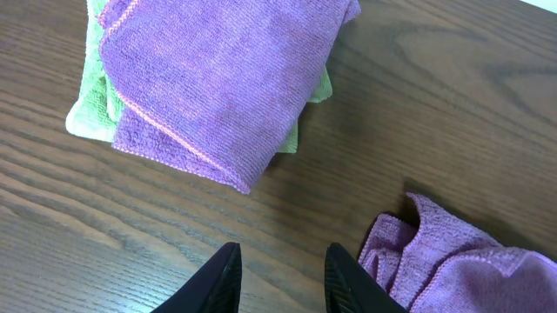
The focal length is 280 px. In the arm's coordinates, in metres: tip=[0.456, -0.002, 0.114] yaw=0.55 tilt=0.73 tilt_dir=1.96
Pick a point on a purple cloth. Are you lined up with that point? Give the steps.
Purple cloth: at (213, 62)
Going straight down, the gripper lands at: (257, 243)
Error right in the image ≈ -0.033 m
Error up in the image ≈ 0.105 m
Image right, in the arm's axes = (cos(yaw), sin(yaw)) = (cos(0.55), sin(0.55)) = (0.853, 0.523)
Image up, in the arm's axes = (-sin(yaw), cos(yaw)) = (-0.523, 0.853)
Move = error right × image right + error up × image up = -0.033 × (0.853, 0.523) + 0.105 × (-0.523, 0.853) = (-0.083, 0.072) m
Goal = tip + move = (0.456, -0.002) + (-0.083, 0.072) = (0.373, 0.070) m
Length of the move = √((-0.083)² + 0.072²) = 0.110 m
Lined up (within 0.02 m)? 0.110 ≥ 0.02, so no
